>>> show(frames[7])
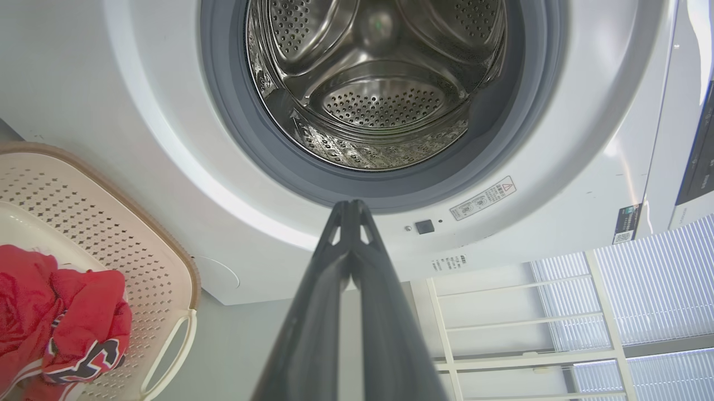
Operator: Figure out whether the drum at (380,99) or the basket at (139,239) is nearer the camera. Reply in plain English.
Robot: Between the drum at (380,99) and the basket at (139,239), the nearer to the camera turns out to be the basket.
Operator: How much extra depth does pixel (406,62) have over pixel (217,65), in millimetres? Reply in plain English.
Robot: Pixel (406,62) is farther from the camera than pixel (217,65) by 335 millimetres.
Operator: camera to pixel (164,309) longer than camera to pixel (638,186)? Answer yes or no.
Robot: yes
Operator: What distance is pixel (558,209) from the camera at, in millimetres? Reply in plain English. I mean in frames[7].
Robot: Pixel (558,209) appears at a camera distance of 313 millimetres.
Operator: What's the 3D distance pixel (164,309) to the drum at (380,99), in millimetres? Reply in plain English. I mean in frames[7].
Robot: Measured point to point, pixel (164,309) and the drum at (380,99) are 601 millimetres apart.
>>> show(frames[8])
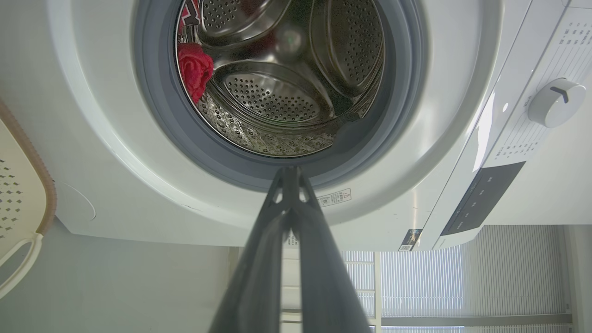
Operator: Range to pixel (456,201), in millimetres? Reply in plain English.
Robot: The camera sees pixel (456,201) at a depth of 356 millimetres.
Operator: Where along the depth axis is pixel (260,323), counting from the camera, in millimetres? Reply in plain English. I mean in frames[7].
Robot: The range from the camera to pixel (260,323) is 680 millimetres.
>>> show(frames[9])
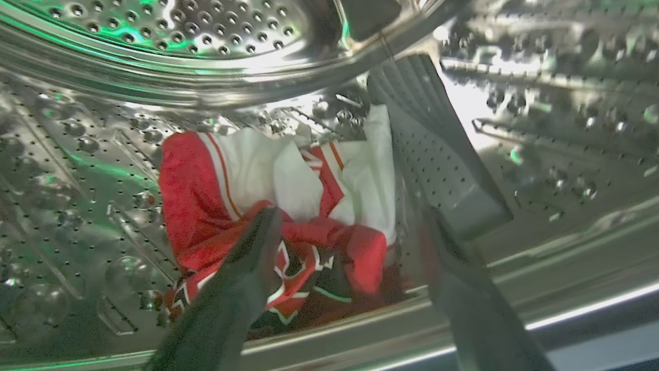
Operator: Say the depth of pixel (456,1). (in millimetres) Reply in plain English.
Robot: The estimated depth of pixel (456,1) from the camera is 328 millimetres.
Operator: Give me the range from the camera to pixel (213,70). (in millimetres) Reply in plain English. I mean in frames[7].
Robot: From the lens, pixel (213,70) is about 281 millimetres away.
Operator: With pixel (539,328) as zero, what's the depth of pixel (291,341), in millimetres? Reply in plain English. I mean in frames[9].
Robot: Measured from the camera, pixel (291,341) sits behind pixel (539,328) by 35 millimetres.
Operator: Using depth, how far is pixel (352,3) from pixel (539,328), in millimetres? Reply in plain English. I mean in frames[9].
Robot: The segment joining pixel (352,3) and pixel (539,328) has a length of 316 millimetres.
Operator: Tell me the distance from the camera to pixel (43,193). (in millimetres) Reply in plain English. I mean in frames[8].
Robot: The camera sees pixel (43,193) at a depth of 312 millimetres.
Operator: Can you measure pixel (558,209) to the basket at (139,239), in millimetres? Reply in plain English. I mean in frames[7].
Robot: The estimated distance from the basket at (139,239) to pixel (558,209) is 549 millimetres.
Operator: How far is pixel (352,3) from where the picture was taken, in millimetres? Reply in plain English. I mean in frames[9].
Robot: The photo places pixel (352,3) at a depth of 333 millimetres.
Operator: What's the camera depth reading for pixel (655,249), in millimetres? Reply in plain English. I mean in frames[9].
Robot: Seen from the camera, pixel (655,249) lies at a depth of 113 millimetres.
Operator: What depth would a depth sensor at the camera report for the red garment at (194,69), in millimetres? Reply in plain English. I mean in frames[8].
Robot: The camera is separated from the red garment at (194,69) by 360 millimetres.
